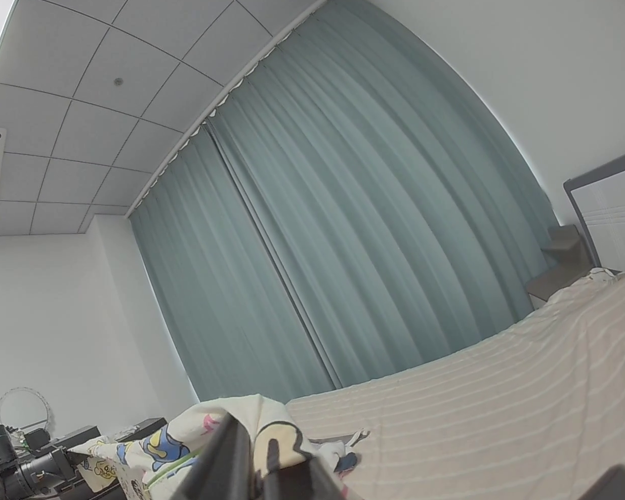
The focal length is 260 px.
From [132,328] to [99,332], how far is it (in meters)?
0.465

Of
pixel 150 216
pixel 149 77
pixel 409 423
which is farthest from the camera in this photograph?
pixel 150 216

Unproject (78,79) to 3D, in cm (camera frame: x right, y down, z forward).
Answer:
(-149.2, -123.5, 114.1)

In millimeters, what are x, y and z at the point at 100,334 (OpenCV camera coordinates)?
(-2221, 900, 2099)

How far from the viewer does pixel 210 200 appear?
221.2cm

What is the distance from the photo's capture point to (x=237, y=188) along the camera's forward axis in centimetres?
209.2

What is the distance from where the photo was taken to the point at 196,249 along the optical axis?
7.531 ft

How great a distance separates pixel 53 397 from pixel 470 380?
3054mm

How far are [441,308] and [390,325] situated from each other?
328 millimetres

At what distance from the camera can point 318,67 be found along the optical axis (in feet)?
5.891

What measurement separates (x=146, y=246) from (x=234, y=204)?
1.403 meters

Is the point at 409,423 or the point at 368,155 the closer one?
the point at 409,423

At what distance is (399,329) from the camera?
1.647m

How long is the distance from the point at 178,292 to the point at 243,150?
1543mm

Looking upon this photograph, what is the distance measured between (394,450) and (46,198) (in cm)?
323.7

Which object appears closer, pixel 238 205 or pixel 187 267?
pixel 238 205

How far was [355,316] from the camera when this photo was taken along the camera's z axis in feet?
5.747

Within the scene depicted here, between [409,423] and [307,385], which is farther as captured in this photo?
[307,385]

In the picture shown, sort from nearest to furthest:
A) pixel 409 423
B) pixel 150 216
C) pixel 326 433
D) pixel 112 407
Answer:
pixel 409 423, pixel 326 433, pixel 112 407, pixel 150 216

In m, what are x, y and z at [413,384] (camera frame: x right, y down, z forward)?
(0.509, 0.625, 1.168)

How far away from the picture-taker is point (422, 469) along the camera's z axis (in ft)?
1.951

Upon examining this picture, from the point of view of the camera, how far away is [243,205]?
2.066 m

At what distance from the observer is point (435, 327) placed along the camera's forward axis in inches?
61.44
